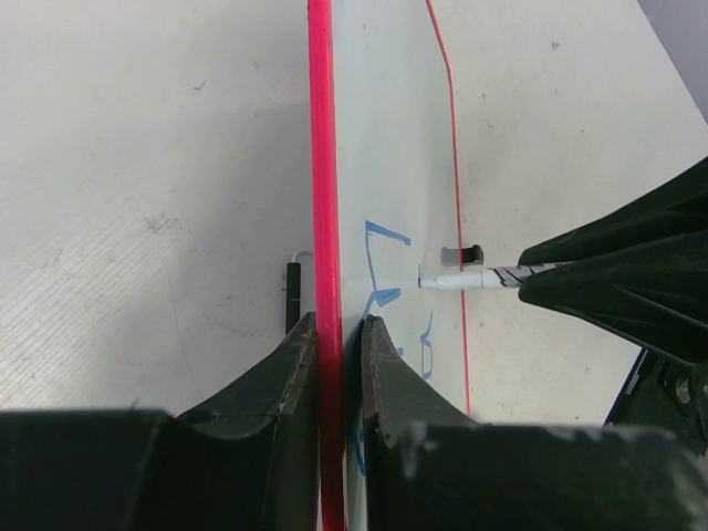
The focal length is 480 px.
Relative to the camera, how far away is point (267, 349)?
1.129 feet

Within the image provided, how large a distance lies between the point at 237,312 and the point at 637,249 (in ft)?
0.816

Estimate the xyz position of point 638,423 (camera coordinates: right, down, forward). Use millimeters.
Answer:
(315, 174, 518)

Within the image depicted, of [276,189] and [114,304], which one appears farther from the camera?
[276,189]

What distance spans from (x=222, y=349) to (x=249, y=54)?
21.7 centimetres

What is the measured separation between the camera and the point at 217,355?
32.8 cm

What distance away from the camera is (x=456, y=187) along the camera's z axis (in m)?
0.428

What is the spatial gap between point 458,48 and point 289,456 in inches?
18.07

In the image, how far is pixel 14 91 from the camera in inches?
11.42

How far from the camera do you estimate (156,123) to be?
0.325 metres

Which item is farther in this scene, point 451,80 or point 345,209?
point 451,80

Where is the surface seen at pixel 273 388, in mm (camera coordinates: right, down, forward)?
(-15, 23, 88)

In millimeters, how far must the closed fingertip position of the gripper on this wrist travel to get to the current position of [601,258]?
114

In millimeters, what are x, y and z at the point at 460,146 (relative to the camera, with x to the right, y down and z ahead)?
(99, -110, 444)

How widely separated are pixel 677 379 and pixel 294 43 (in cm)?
55.6

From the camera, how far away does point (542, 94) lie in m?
0.500

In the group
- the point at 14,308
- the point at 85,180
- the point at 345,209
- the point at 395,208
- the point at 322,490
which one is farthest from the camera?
the point at 85,180

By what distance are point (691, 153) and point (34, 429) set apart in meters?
0.768

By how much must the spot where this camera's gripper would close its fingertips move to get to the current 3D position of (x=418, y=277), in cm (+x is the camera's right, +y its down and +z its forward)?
(3.5, -1.3, 8.6)

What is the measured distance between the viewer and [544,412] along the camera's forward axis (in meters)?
0.459

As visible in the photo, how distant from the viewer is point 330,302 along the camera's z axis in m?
0.124

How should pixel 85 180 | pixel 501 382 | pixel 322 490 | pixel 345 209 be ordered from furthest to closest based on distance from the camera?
pixel 501 382
pixel 85 180
pixel 345 209
pixel 322 490

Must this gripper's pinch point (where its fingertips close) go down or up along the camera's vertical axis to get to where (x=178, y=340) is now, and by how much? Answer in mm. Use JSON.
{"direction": "down", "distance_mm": 31}

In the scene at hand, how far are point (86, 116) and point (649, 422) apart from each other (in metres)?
0.611

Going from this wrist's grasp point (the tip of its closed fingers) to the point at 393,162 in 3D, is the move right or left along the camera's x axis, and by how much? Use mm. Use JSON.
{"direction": "right", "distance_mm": 20}

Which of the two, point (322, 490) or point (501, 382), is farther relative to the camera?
point (501, 382)

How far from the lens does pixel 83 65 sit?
0.308m
